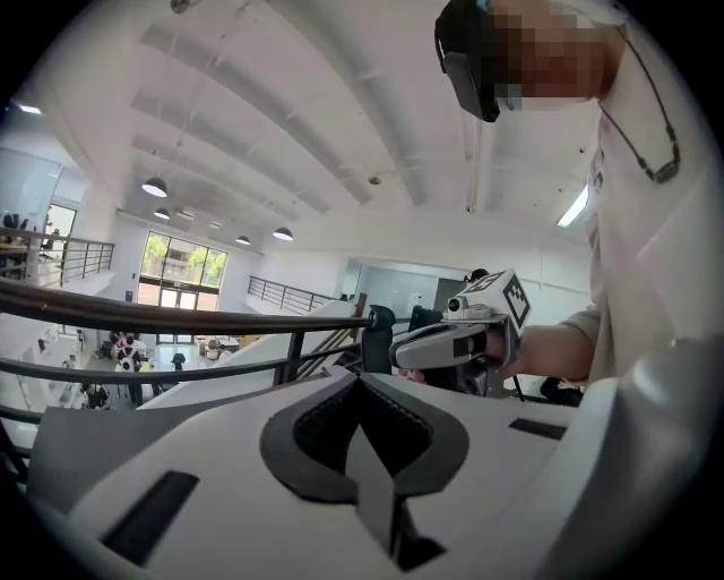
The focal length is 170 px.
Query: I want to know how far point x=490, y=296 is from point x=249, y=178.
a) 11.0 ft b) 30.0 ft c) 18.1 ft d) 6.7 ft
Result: c)
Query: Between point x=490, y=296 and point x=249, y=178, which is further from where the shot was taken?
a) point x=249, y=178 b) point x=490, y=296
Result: a)
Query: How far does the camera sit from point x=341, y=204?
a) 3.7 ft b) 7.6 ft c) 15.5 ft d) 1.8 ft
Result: c)
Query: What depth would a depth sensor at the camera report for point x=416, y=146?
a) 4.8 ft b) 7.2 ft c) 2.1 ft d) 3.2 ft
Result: b)
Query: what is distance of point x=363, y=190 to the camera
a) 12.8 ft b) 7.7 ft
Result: a)
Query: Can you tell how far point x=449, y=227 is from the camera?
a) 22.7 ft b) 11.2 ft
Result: b)
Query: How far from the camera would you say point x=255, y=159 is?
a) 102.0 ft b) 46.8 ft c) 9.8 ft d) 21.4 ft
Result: c)
